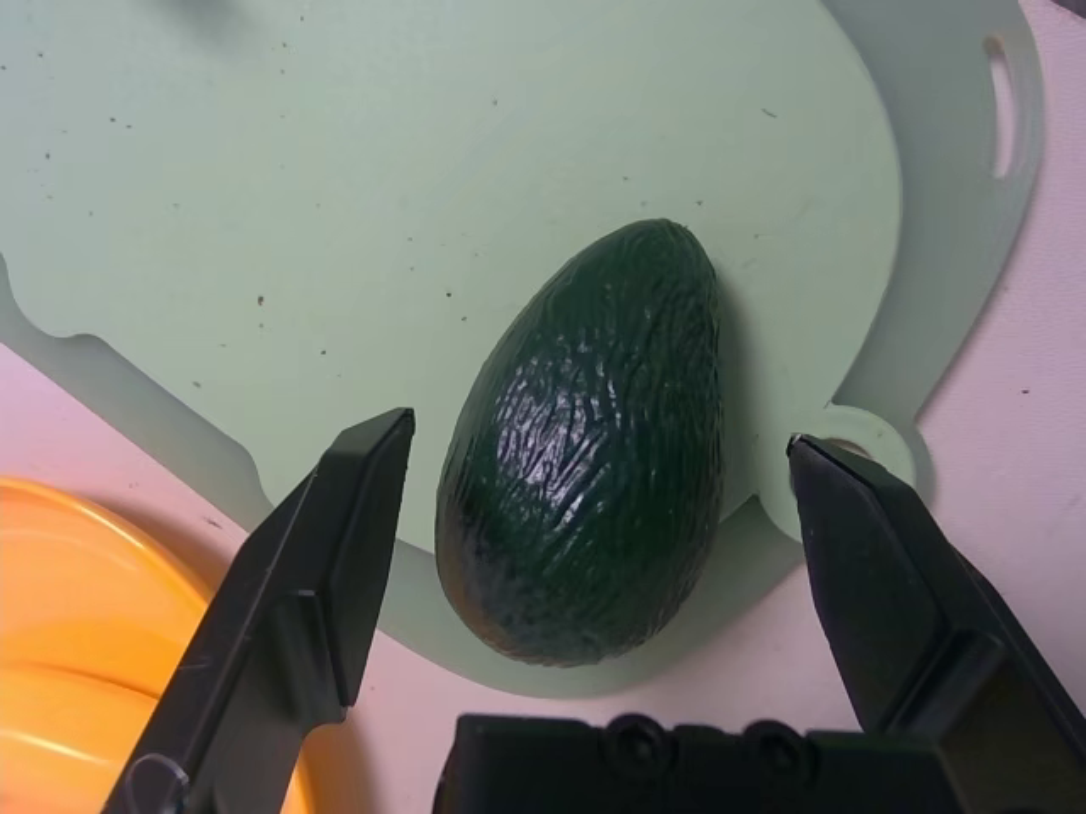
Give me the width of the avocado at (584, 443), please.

5.5 centimetres

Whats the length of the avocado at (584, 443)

8.6 centimetres

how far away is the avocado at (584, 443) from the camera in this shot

12.2 centimetres

